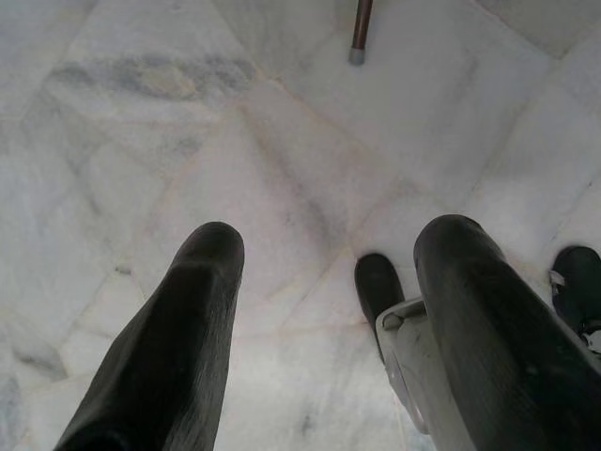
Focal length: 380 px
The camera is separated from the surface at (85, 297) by 67 cm.
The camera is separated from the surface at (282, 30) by 62 cm.
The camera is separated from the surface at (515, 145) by 58 cm.
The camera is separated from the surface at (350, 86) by 61 cm.
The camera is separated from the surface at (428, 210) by 60 cm.
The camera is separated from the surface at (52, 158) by 68 cm.
